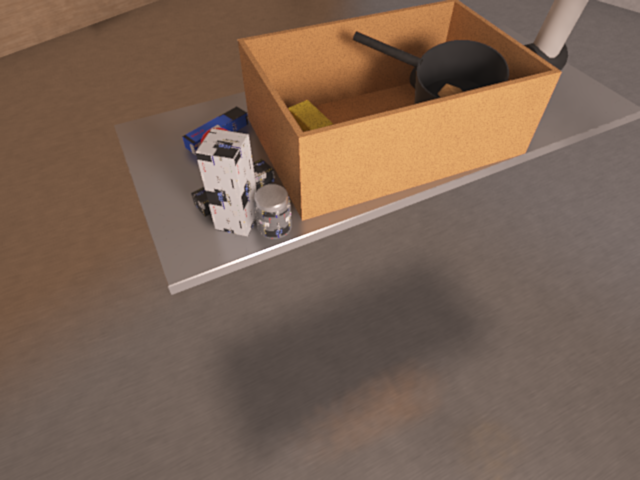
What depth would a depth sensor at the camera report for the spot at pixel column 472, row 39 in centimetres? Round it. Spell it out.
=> one hundred sixteen centimetres
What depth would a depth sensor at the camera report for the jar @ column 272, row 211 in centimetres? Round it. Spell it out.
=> eighty-seven centimetres
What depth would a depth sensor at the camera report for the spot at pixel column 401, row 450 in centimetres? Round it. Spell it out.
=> one hundred thirty-one centimetres
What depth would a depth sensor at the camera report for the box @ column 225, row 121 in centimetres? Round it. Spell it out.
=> one hundred fourteen centimetres
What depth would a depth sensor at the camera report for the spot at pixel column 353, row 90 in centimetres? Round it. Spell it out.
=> one hundred twenty-six centimetres
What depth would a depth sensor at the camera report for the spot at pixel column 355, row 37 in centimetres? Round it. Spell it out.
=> one hundred six centimetres
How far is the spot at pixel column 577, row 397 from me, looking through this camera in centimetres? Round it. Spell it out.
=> one hundred forty-one centimetres
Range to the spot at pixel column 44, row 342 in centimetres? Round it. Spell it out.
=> one hundred fifty-two centimetres
